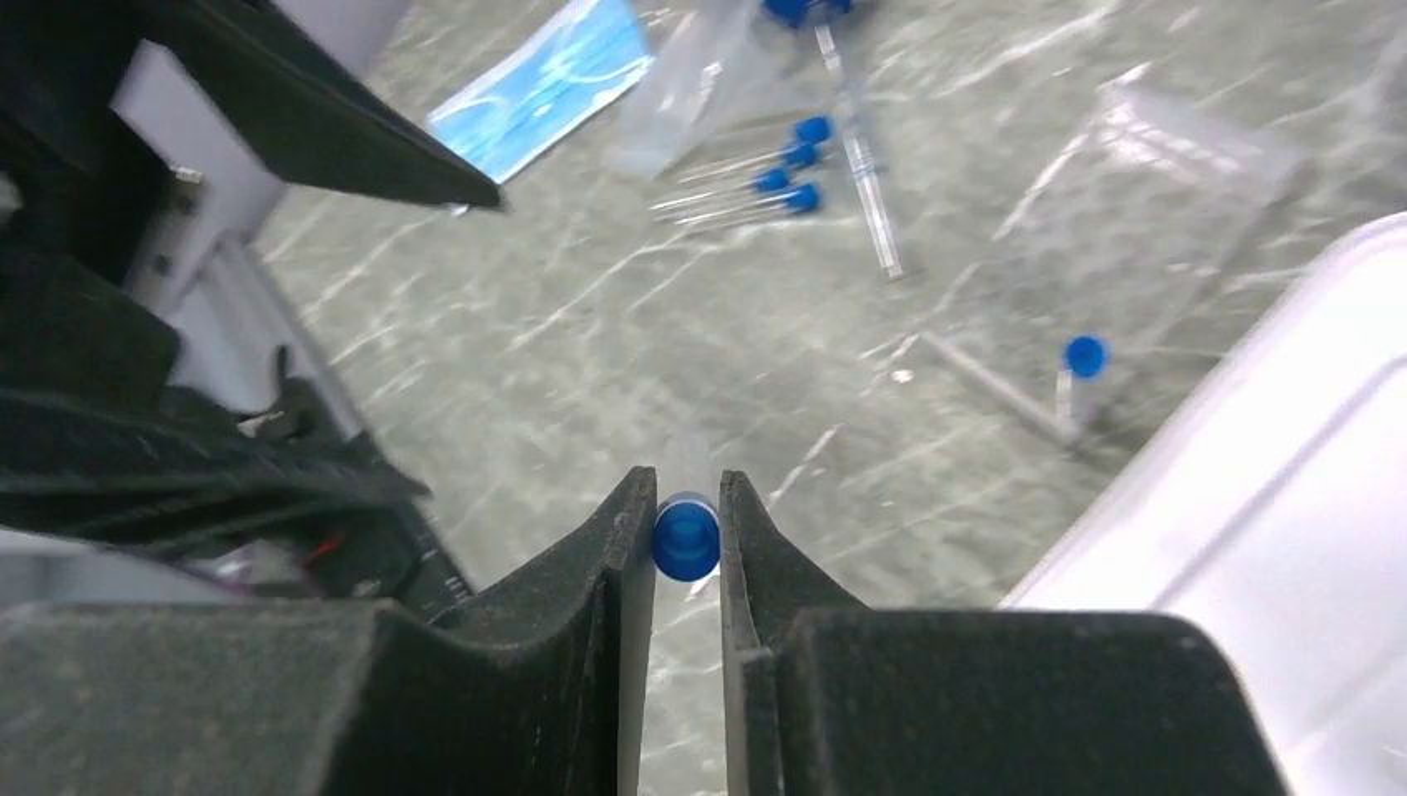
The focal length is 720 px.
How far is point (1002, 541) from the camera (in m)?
0.309
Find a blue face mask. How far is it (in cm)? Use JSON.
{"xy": [578, 65], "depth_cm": 47.9}
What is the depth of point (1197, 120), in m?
0.308
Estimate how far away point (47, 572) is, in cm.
62.3
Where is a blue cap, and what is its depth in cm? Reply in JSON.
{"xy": [686, 546], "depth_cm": 12.7}
